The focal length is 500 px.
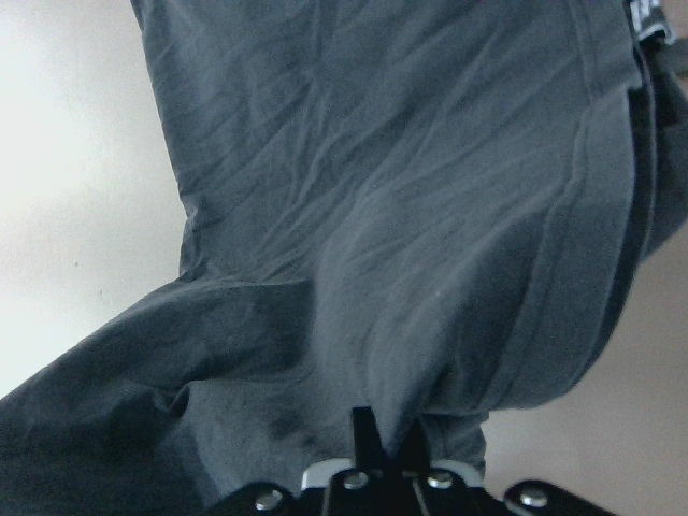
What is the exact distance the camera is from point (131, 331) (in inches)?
9.62

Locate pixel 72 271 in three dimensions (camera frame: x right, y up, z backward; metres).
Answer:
(-0.287, -0.016, -0.524)

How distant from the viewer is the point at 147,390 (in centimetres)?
23.9

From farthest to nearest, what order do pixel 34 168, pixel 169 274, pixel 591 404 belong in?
pixel 34 168 > pixel 169 274 > pixel 591 404

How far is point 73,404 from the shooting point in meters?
0.23

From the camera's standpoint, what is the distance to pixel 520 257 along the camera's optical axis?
160 mm

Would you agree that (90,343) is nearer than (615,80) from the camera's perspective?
No

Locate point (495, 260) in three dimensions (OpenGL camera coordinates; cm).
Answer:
(4.7, -0.1, -15.7)

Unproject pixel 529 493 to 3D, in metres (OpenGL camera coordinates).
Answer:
(0.037, -0.047, -0.099)

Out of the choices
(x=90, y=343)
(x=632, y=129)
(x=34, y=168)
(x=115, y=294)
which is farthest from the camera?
(x=34, y=168)

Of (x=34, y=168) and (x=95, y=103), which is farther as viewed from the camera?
(x=34, y=168)

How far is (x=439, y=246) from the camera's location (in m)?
0.19

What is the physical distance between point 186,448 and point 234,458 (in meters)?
0.05

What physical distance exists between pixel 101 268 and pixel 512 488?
48.2 centimetres

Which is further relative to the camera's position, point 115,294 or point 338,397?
point 115,294

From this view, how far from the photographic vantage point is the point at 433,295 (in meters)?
0.16

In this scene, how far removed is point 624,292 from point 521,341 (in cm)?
4.2

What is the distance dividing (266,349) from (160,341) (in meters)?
0.05

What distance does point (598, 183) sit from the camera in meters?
0.17

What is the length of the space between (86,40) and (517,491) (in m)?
0.57

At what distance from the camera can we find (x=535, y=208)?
16.9cm

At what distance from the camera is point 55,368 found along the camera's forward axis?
0.23 meters

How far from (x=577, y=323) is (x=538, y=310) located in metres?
0.01
